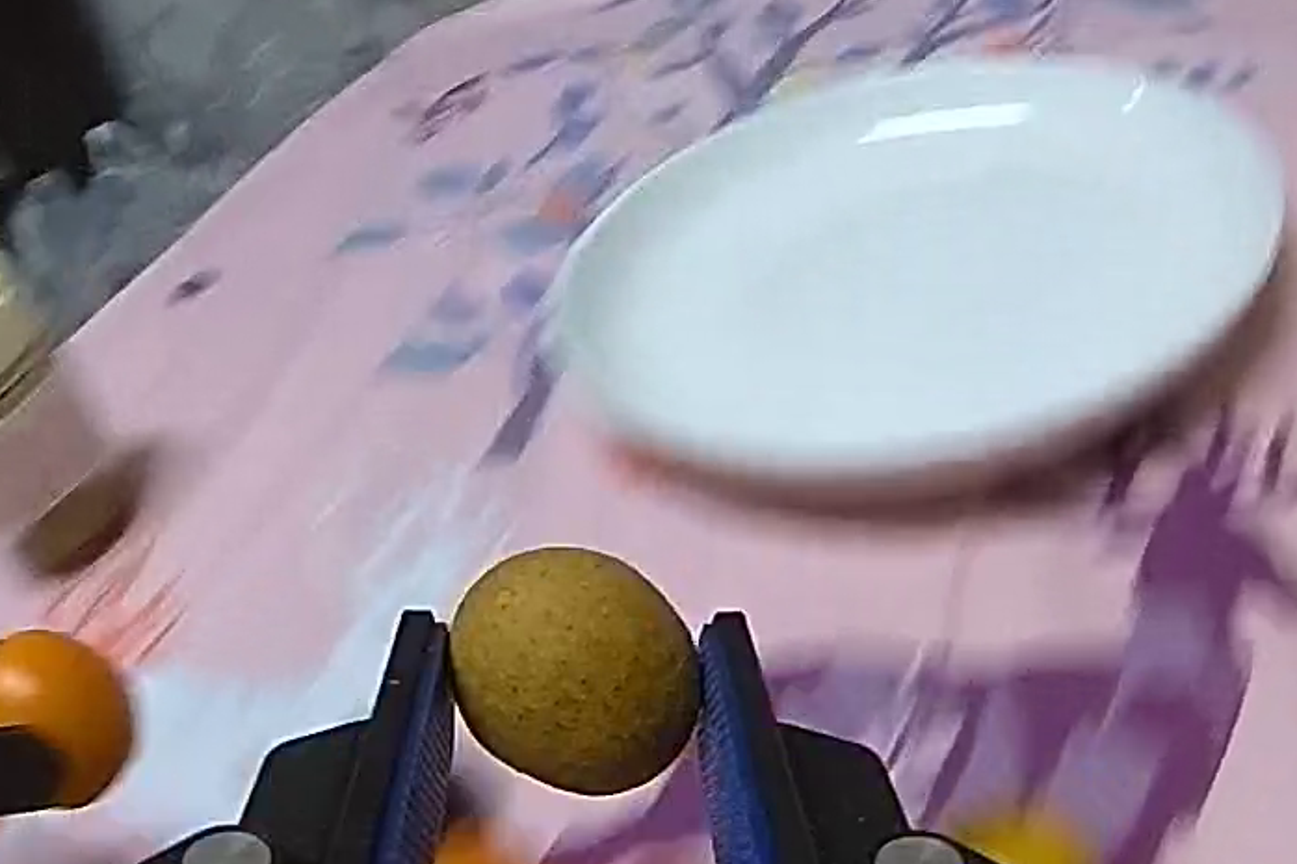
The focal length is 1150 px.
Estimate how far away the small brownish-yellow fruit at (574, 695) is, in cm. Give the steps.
Actual span: about 2.7 cm
Edges: (565, 547), (580, 794)
Apparent span = sqrt((580 - 565)^2 + (794 - 547)^2) = 247 px
Depth = focal length * actual span / apparent span = 1150 * 2.7 / 247 = 12.6 cm
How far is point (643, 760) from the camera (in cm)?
11.7
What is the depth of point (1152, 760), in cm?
21.5
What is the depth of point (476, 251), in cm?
53.4
